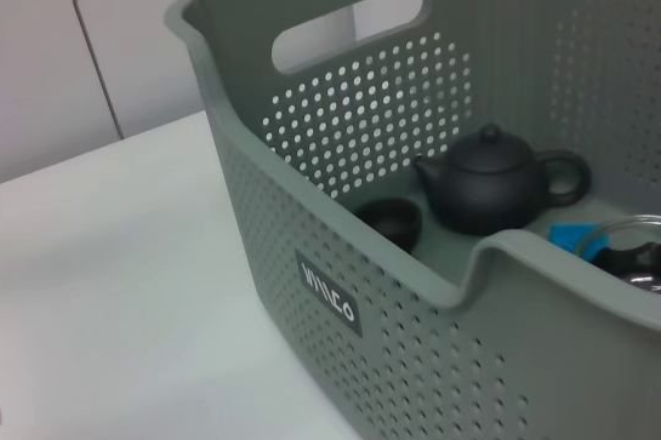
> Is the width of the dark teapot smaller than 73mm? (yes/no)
no
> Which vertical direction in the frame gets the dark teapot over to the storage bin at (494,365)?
down
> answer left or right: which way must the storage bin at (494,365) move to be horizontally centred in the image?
left
